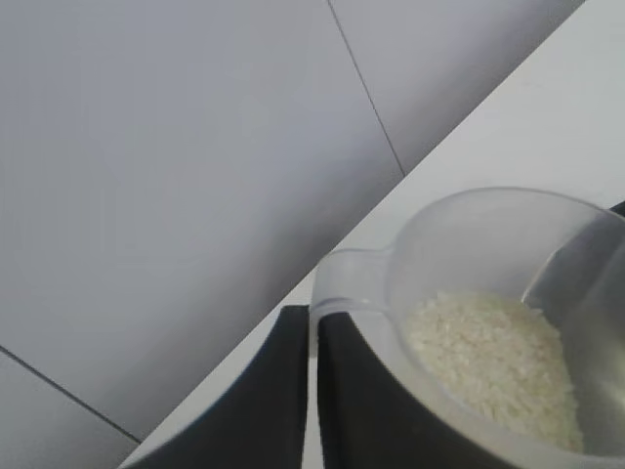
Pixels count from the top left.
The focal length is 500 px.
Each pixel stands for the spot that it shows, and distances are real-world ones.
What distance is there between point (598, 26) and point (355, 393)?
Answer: approx. 612 millimetres
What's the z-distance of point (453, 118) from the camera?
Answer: approx. 628 millimetres
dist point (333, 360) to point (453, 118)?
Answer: approx. 580 millimetres
